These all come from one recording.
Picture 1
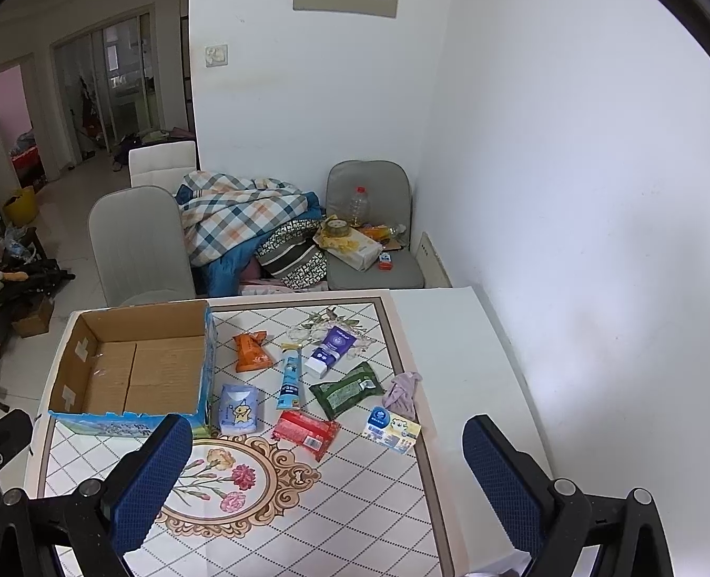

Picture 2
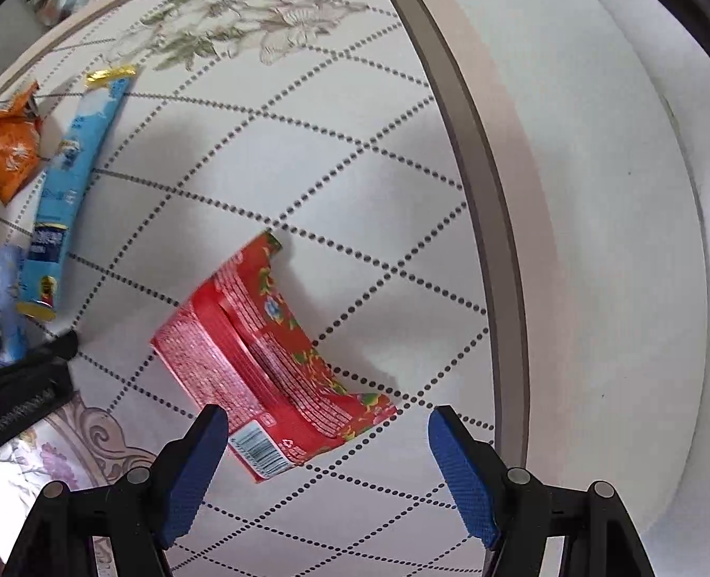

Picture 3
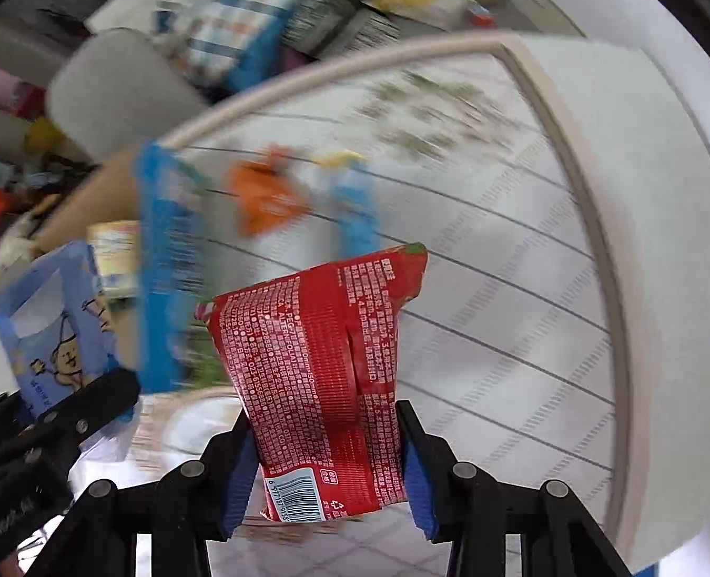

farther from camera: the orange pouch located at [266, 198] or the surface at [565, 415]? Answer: I think the orange pouch located at [266, 198].
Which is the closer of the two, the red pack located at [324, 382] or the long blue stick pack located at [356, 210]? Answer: The closer one is the red pack.
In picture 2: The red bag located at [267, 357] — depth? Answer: 6.4 inches from the camera.
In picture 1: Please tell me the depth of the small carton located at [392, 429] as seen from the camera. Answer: Estimated at 20.5 inches.
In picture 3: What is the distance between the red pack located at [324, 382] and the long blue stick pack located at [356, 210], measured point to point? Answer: Best guess: 10.0 inches.
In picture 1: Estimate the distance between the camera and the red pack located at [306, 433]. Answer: I'd estimate 20.8 inches.
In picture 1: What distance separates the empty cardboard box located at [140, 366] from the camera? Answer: It's about 22.8 inches away.
